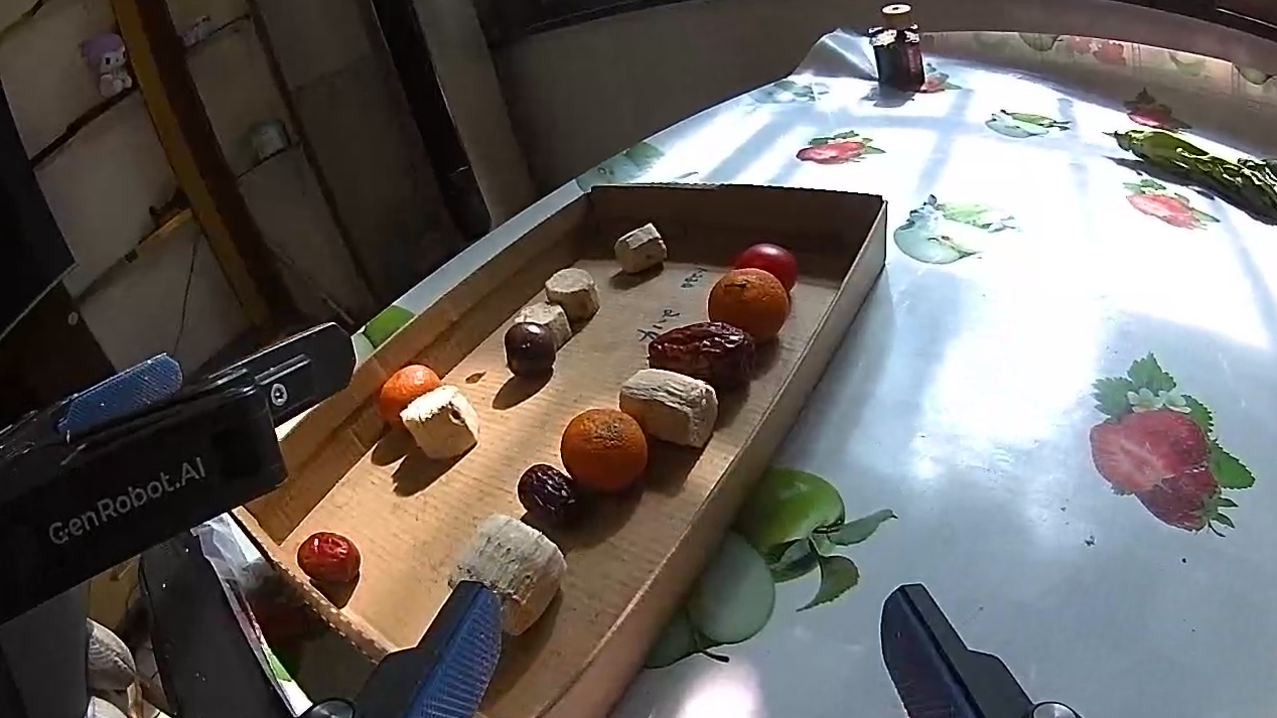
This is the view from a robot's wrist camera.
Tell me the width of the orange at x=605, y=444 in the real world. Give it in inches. 1.2in
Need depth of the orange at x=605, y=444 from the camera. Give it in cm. 21.4cm
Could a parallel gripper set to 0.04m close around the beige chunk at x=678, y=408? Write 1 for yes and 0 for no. 1
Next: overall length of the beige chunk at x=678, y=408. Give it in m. 0.037m
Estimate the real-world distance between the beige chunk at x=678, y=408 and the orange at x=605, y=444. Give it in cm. 2.9cm
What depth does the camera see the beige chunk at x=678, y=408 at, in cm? 22.3cm
